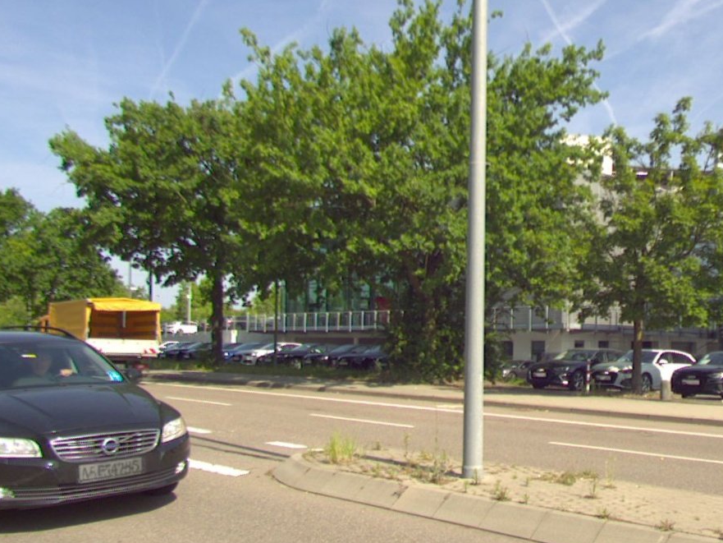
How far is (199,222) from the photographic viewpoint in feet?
114

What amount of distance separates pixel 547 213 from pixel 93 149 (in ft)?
60.4

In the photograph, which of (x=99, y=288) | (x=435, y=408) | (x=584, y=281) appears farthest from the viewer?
(x=99, y=288)

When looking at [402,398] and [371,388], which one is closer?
[402,398]

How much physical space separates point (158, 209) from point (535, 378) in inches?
637

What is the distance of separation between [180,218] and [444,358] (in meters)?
11.9

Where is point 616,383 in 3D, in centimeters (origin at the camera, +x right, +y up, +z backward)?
(730, -309, -2258)

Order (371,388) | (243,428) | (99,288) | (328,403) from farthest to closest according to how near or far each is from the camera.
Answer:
1. (99,288)
2. (371,388)
3. (328,403)
4. (243,428)

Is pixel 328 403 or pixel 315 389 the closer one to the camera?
pixel 328 403

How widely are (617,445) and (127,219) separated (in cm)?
2715

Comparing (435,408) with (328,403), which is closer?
(435,408)

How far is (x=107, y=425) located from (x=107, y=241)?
2692 centimetres

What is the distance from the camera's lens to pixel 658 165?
68.4 ft

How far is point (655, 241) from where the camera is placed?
62.8 ft

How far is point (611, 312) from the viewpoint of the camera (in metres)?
20.1

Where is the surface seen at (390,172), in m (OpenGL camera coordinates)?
(0.94, 2.92, -25.27)

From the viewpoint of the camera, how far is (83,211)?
36.2 meters

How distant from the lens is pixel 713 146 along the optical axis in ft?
64.4

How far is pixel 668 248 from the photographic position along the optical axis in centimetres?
1852

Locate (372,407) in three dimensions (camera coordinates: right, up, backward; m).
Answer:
(0.29, -3.07, -19.20)

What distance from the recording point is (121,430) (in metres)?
7.54

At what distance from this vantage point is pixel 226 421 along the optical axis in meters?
14.9

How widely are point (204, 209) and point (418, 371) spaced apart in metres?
13.2
